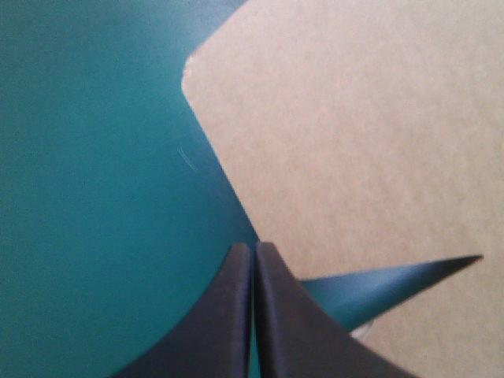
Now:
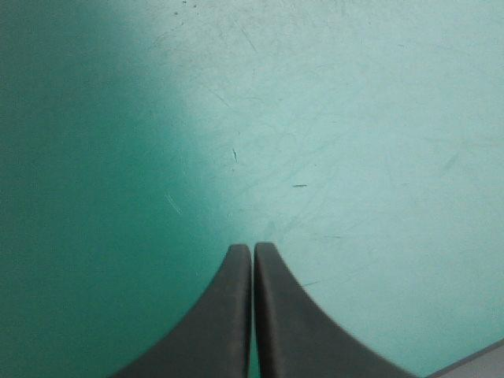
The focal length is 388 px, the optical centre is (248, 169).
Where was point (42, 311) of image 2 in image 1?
[60, 263]
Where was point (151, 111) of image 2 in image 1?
[159, 55]
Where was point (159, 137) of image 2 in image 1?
[169, 85]
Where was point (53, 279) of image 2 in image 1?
[69, 233]
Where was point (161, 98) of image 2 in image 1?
[170, 41]
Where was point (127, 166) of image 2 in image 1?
[137, 117]
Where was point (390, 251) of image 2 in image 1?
[409, 212]
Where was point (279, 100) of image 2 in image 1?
[300, 44]
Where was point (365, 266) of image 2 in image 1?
[382, 227]
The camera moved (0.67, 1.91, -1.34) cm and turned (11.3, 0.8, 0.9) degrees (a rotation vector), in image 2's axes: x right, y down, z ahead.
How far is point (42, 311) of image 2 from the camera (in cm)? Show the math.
Match in image 1: (60, 263)
Lens distortion: small
Without the rotation = (60, 263) rotated by (-11.3, -0.8, -0.9) degrees = (41, 354)
Parallax in y = 354 − 311 = 43 px
Pixels from centre = 354 − 169 = 185 px
Depth = (focal length × move down − pixels from centre × move ahead) / parallax = (388 × 1.91 − 185 × (-1.34)) / 43 = (741.08 − (-247.9)) / 43 = 988.98 / 43 = 23.0 cm
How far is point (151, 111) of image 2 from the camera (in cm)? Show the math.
Match in image 1: (159, 55)
Lens distortion: small
Without the rotation = (159, 55) rotated by (-11.3, -0.8, -0.9) degrees = (155, 136)
Parallax in y = 136 − 111 = 25 px
Pixels from centre = 136 − 169 = -33 px
Depth = (focal length × move down − pixels from centre × move ahead) / parallax = (388 × 1.91 − (-33) × (-1.34)) / 25 = (741.08 − 44.22) / 25 = 696.86 / 25 = 27.9 cm
